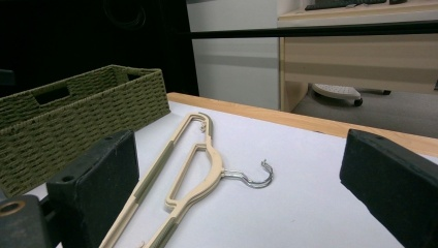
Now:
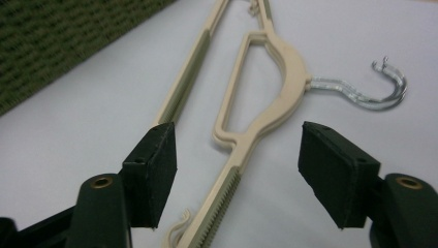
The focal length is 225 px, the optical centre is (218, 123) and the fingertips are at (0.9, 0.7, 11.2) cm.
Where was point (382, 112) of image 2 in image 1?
[260, 188]
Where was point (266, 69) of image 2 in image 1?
[203, 165]
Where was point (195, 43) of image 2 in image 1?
[163, 149]
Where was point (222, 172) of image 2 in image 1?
[165, 221]
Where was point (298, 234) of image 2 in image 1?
out of view
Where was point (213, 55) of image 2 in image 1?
[173, 156]
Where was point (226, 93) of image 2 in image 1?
[176, 178]
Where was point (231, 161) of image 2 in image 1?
[171, 215]
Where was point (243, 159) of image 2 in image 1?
[178, 214]
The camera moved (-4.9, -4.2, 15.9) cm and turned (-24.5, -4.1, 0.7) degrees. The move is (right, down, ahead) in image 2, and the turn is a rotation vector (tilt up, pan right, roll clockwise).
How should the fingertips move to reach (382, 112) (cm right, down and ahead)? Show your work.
Same point in image 1: (260, 188)
Lens distortion: small
With the camera's turn undone = (260, 188) rotated by (24.5, 4.1, -0.7) degrees = (276, 89)
Shift in x = 276 − 382 = -106 px
Pixels from centre = 276 − 218 = 58 px
Depth = (focal length × move right − pixels from centre × move ahead) / shift = (225 × (-4.9) − 58 × 15.9) / (-106) = (-1102.5 − 922.2) / (-106) = -2024.7 / (-106) = 19.1 cm
Right of the camera ≈ 14.1 cm
Down from the camera ≈ -1.0 cm
Offset = (right, down, depth) − fingertips = (14.1, -1.0, 19.1) − (0.9, 0.7, 11.2) = (13.2, -1.7, 7.9) cm
Between the fingers? no
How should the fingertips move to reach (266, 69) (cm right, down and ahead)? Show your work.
Same point in image 1: (203, 165)
Lens distortion: small
With the camera's turn undone = (203, 165) rotated by (24.5, 4.1, -0.7) degrees = (219, 67)
Shift in x = 219 − 266 = -47 px
Pixels from centre = 219 − 218 = 1 px
Depth = (focal length × move right − pixels from centre × move ahead) / shift = (225 × (-4.9) − 1 × 15.9) / (-47) = (-1102.5 − 15.9) / (-47) = -1118.4 / (-47) = 23.8 cm
Right of the camera = (x − centre x) × depth / focal length = (266 − 218) × 23.8 / 225 = 5.1 cm
Down from the camera = (y − centre y) × depth / focal length = (69 − 123) × 23.8 / 225 = -5.7 cm
Offset = (right, down, depth) − fingertips = (5.1, -5.7, 23.8) − (0.9, 0.7, 11.2) = (4.2, -6.4, 12.6) cm
Between the fingers? no
